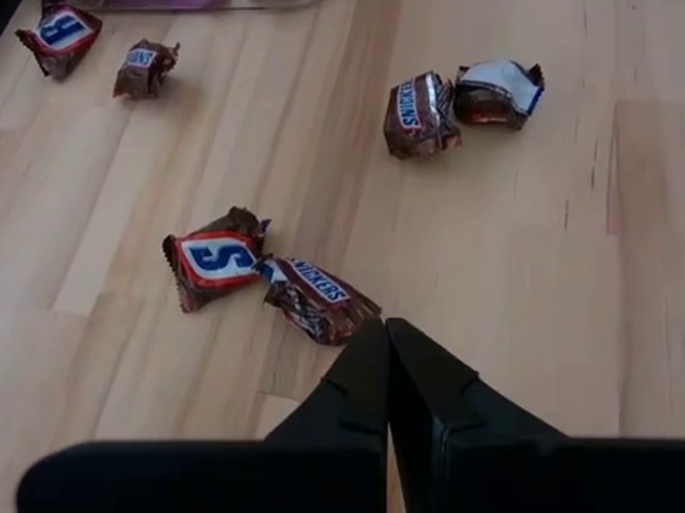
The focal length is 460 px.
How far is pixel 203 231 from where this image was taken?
20.0 cm

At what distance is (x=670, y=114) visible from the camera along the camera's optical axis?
21.2 centimetres

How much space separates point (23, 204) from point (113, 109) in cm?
7.4

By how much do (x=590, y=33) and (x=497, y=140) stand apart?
0.265ft

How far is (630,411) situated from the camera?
0.168 metres

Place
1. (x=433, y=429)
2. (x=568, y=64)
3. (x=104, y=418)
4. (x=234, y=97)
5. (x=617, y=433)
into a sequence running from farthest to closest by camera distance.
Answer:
(x=234, y=97) > (x=568, y=64) > (x=104, y=418) > (x=617, y=433) > (x=433, y=429)

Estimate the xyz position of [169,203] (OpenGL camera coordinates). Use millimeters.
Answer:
(-89, 28, -236)

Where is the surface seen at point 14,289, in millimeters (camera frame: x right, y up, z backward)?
(-167, -17, -231)

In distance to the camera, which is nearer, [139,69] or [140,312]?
[140,312]

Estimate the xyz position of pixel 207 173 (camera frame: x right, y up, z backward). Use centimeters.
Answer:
(-7.0, 4.3, -24.0)

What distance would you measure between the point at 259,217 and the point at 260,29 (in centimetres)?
12.8

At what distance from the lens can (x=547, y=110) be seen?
8.78 inches

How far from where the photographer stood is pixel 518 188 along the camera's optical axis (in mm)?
209

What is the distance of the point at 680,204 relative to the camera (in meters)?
0.195

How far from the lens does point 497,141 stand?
8.68 inches

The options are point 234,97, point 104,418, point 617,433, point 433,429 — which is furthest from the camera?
point 234,97

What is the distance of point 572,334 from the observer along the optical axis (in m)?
0.182

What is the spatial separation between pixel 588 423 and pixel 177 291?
7.09 inches

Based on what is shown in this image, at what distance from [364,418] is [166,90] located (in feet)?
0.856

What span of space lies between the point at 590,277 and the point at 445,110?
0.309 ft

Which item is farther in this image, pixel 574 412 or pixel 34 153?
pixel 34 153

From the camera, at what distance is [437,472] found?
0.064m

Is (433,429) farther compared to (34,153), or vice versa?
(34,153)
